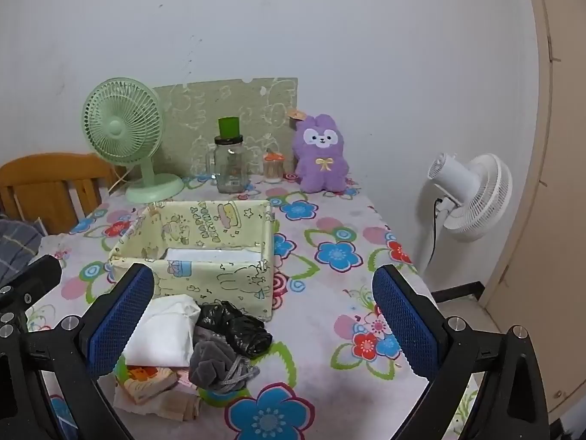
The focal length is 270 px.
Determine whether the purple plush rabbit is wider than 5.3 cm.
yes

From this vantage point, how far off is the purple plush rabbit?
around 65.9 cm

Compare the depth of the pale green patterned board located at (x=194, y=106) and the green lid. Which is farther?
the pale green patterned board

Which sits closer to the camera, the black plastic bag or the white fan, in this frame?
the black plastic bag

